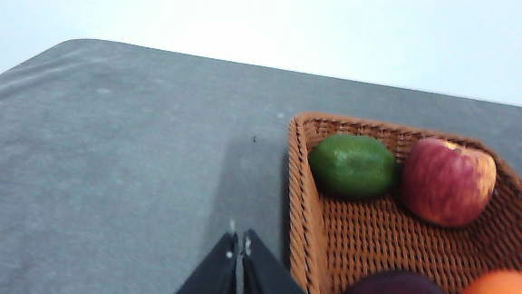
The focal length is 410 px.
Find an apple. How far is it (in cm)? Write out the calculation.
Location: (448, 179)
Endpoints: (435, 222), (458, 145)
Span in pixels = √((458 − 435)² + (222 − 145)²) = 80 px
Real span ≈ 6.6 cm
Depth = focal length × real span / span in pixels = 410 × 6.6 / 80 = 33.8 cm
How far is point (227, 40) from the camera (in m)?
0.723
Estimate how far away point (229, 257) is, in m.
0.108
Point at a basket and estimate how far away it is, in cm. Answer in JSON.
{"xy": [343, 240], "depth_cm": 32.9}
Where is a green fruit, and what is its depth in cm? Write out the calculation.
Location: (353, 167)
Endpoints: (353, 135), (353, 197)
Span in pixels = 197 − 135 = 62 px
Real span ≈ 5.5 cm
Depth = focal length × real span / span in pixels = 410 × 5.5 / 62 = 36.4 cm
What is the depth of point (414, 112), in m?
0.644
